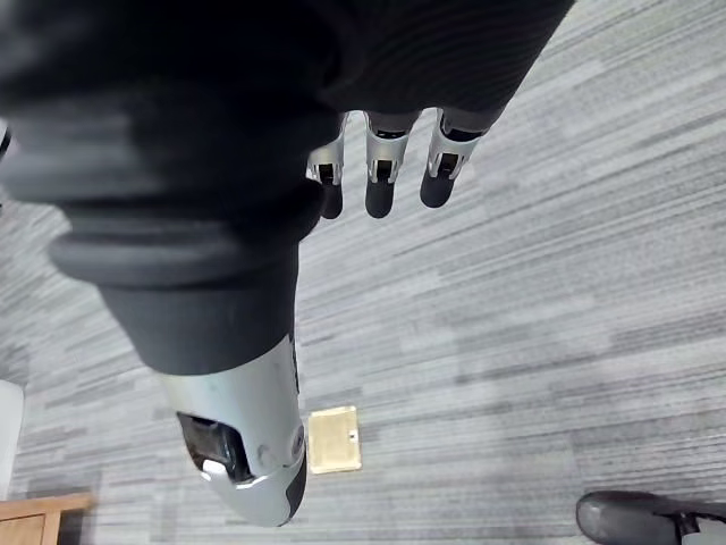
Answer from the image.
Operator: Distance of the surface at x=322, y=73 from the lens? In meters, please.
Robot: Seen from the camera, the surface at x=322, y=73 lies at a depth of 0.050 meters.
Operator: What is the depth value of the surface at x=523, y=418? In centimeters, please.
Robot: From where the picture was taken, the surface at x=523, y=418 is about 54.3 centimeters away.
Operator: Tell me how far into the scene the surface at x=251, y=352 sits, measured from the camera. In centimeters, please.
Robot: Seen from the camera, the surface at x=251, y=352 lies at a depth of 6.0 centimeters.
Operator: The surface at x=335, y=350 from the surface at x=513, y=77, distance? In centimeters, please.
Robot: The straight-line distance between the surface at x=335, y=350 and the surface at x=513, y=77 is 70.8 centimeters.
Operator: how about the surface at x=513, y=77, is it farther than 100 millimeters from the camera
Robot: no
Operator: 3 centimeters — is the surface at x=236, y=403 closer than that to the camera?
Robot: no
